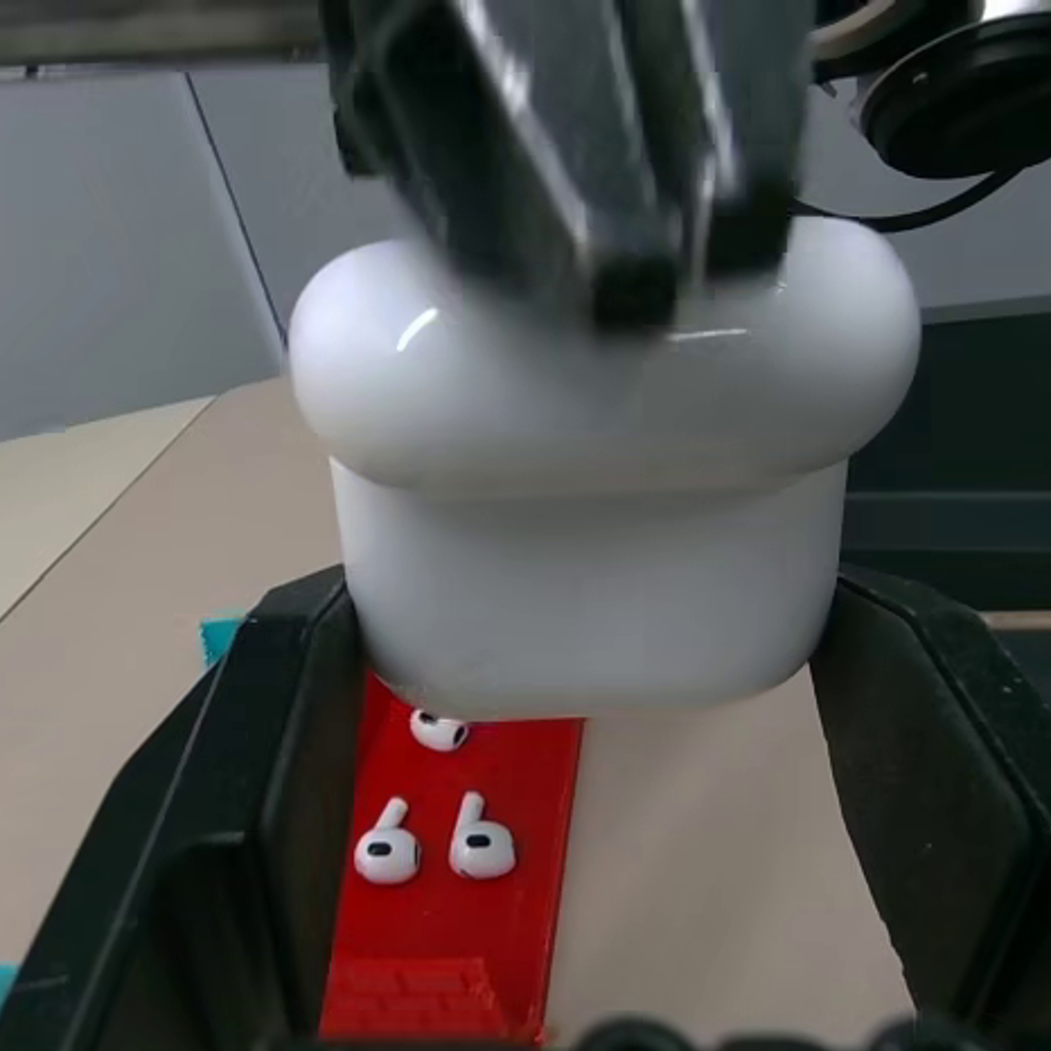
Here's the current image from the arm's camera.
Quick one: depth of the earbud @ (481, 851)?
9.1 in
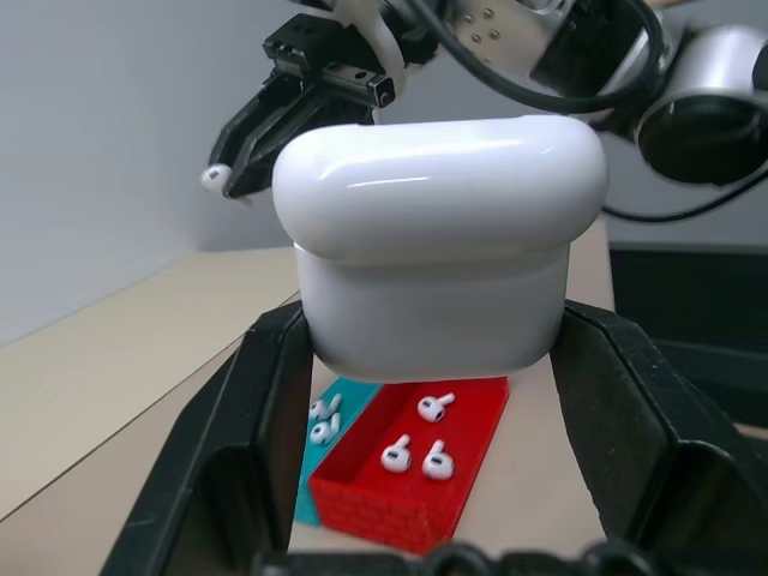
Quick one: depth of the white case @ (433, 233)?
2.8 in
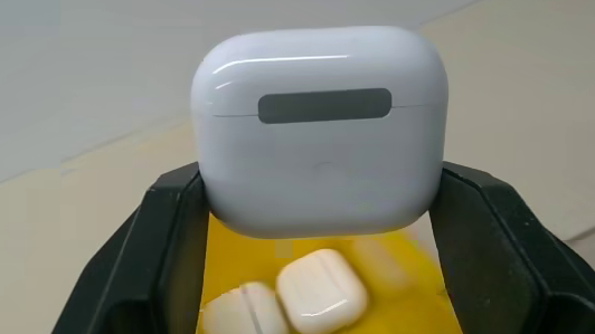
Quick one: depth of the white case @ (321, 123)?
3.2 in
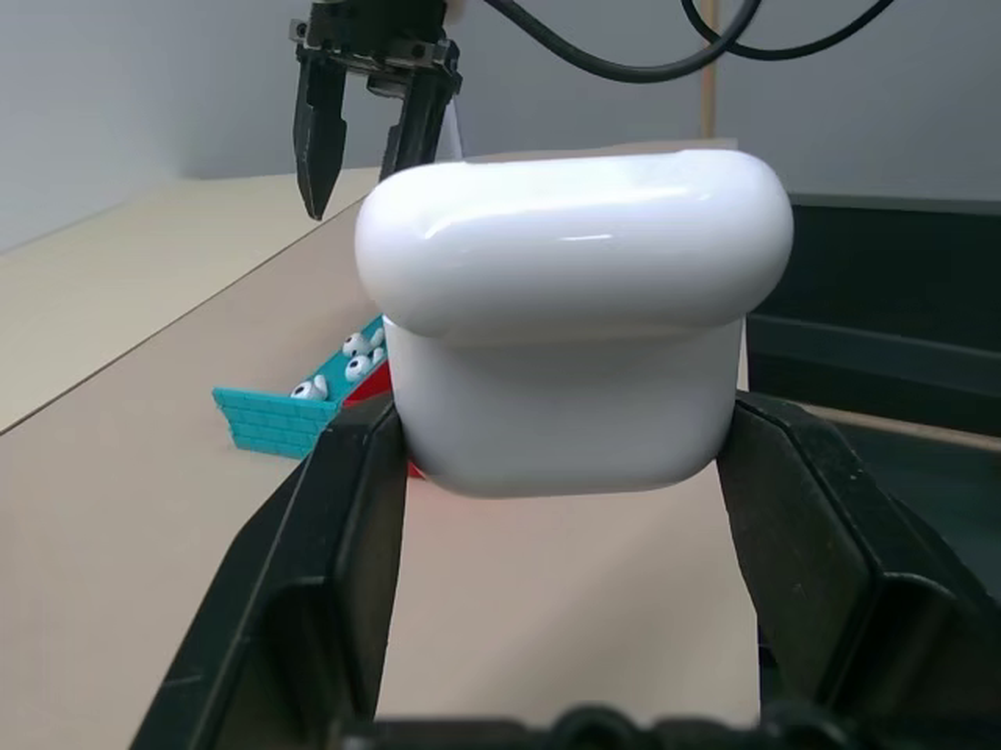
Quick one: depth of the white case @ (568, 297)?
2.7 in
